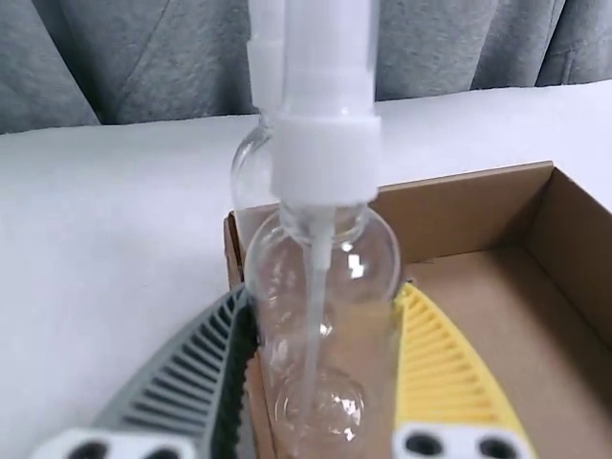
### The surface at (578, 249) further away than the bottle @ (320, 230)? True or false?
true

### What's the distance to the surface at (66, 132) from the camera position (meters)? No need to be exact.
Roughly 0.35 meters.

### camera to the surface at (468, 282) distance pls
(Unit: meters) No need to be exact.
0.22 meters or so.

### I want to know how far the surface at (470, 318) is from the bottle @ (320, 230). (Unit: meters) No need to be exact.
roughly 0.14 meters

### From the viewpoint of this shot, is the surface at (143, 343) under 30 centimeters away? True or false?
true

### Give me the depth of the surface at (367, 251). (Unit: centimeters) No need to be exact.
Its depth is about 10 centimeters.

